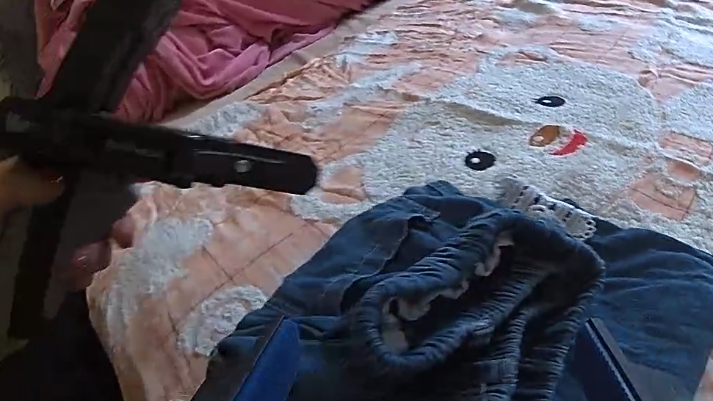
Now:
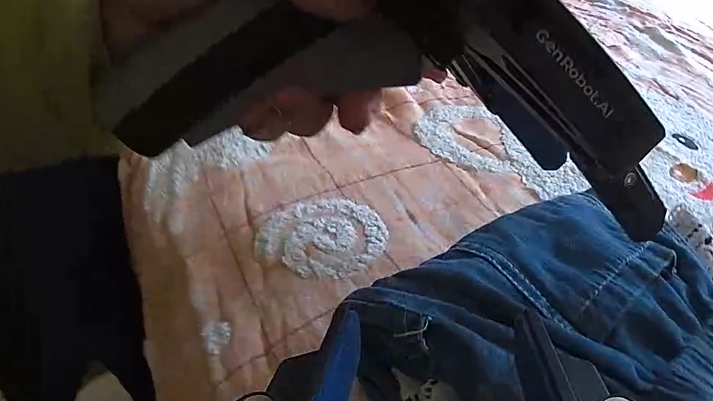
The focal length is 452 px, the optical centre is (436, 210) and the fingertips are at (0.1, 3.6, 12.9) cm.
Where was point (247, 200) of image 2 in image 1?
[170, 312]
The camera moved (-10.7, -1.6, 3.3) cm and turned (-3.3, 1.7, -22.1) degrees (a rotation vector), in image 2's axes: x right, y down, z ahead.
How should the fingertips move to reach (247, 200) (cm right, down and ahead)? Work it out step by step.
Match in image 1: (170, 312)
Lens distortion: too large to triangulate
Depth by eye ~ 25.5 cm
Right of the camera ~ -11.4 cm
Down from the camera ~ -0.6 cm
From the fingertips = (right, down, depth) - fingertips = (-11.4, -0.6, 25.5) - (0.1, 3.6, 12.9) = (-11.5, -4.2, 12.6) cm
Between the fingers? no
